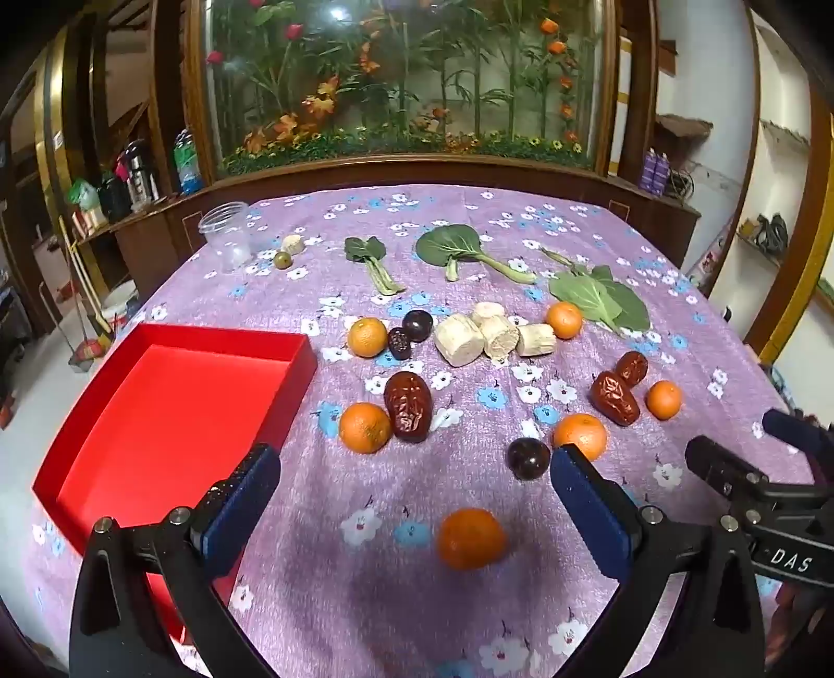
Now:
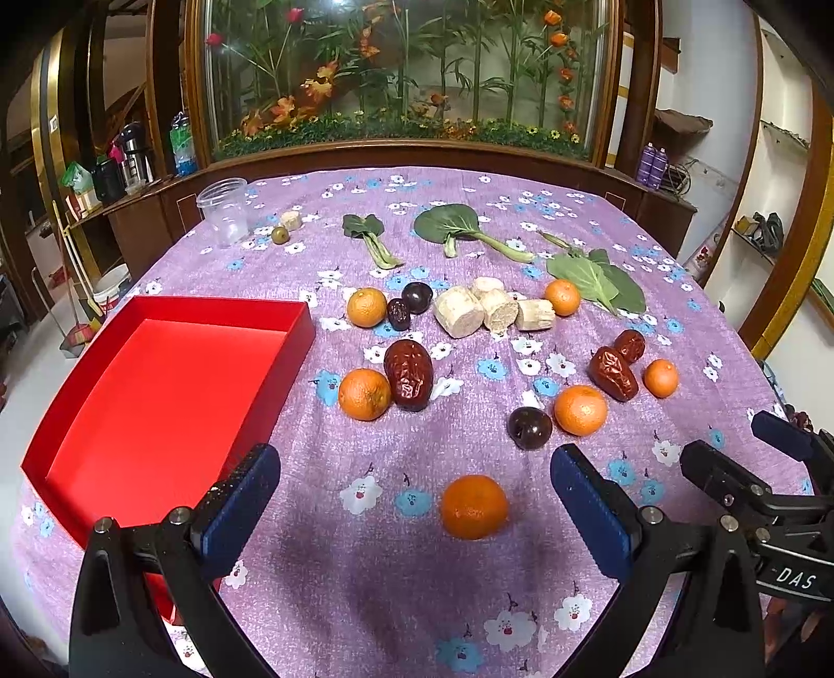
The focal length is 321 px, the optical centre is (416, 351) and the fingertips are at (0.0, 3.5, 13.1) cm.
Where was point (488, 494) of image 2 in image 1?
[485, 527]
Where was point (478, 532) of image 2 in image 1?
[475, 562]
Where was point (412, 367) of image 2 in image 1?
[410, 400]
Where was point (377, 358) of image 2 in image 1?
[377, 389]
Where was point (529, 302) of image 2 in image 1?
[530, 327]
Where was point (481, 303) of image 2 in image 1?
[481, 331]
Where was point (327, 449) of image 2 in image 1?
[328, 481]
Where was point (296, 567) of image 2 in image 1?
[299, 594]
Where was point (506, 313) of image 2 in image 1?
[507, 340]
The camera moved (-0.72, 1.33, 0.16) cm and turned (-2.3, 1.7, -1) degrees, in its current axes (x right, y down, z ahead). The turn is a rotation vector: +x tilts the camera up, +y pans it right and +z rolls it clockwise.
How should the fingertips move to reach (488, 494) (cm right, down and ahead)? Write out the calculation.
Match in image 1: (485, 527)
Lens distortion: too large to triangulate
Estimated depth ≈ 14.4 cm
Right of the camera ≈ 3.5 cm
Down from the camera ≈ 7.0 cm
From the fingertips = (right, down, depth) - fingertips = (3.5, 7.0, 14.4) - (0.0, 3.5, 13.1) = (3.5, 3.5, 1.3) cm
Between the fingers? no
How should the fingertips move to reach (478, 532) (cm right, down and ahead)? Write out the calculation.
Match in image 1: (475, 562)
Lens distortion: too large to triangulate
Estimated depth ≈ 13.6 cm
Right of the camera ≈ 3.0 cm
Down from the camera ≈ 8.8 cm
From the fingertips = (right, down, depth) - fingertips = (3.0, 8.8, 13.6) - (0.0, 3.5, 13.1) = (3.0, 5.3, 0.5) cm
Between the fingers? no
